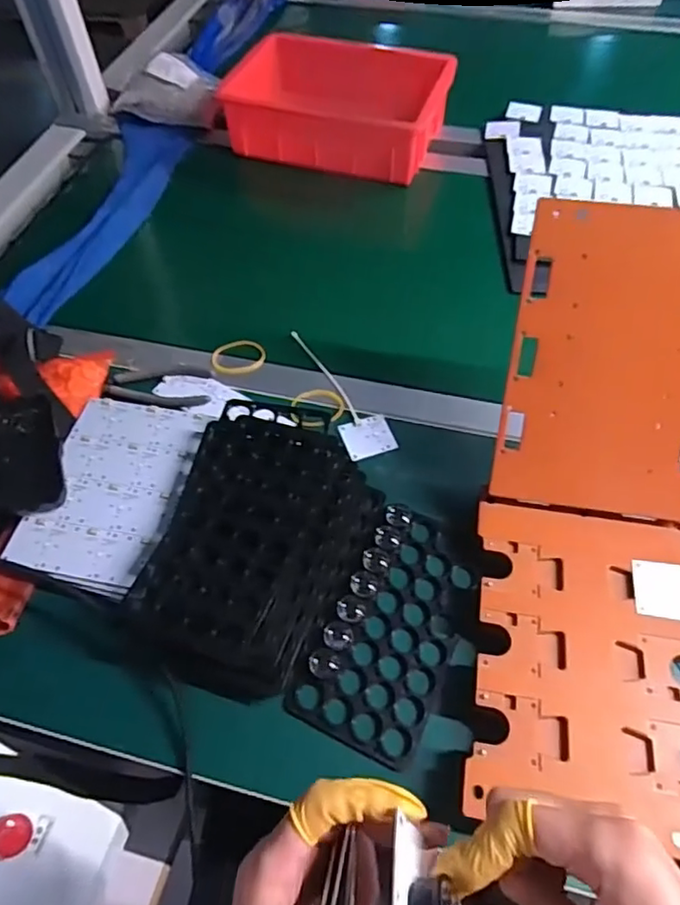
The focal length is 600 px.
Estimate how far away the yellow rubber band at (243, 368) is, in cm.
66.5
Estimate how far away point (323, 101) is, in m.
0.815
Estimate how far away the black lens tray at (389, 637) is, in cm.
48.9
